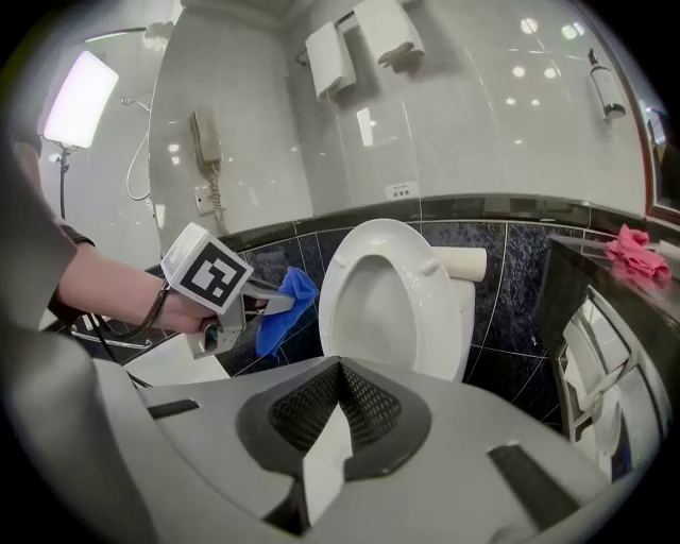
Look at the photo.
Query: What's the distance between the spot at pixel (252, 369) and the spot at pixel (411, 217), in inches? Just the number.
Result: 31.1
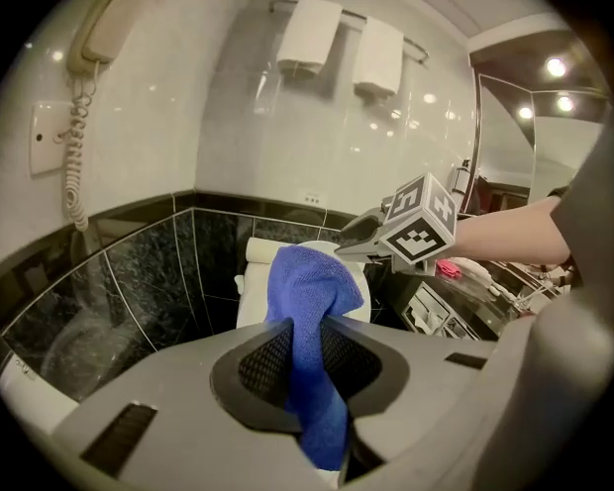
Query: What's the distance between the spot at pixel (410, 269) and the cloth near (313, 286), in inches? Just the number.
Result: 6.7
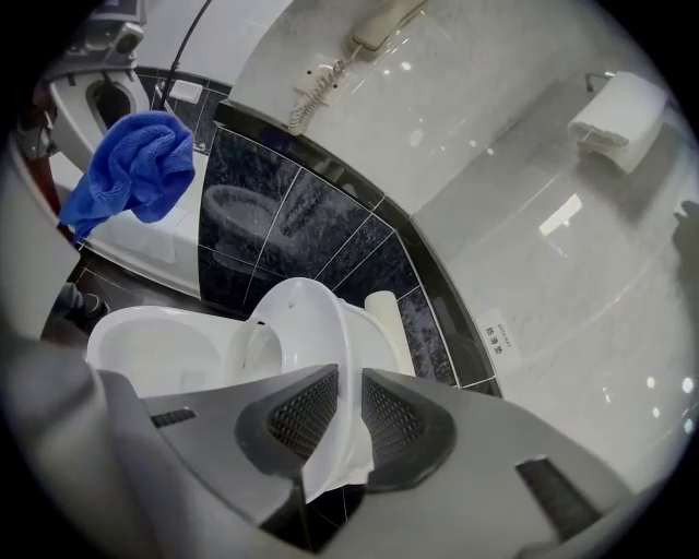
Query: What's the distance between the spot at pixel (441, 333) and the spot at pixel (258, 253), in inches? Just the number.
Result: 23.6
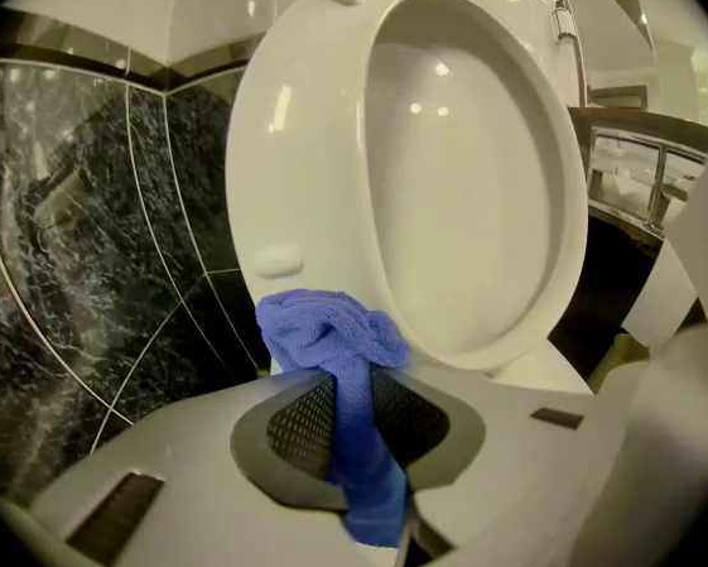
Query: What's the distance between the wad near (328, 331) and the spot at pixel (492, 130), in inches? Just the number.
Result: 9.3
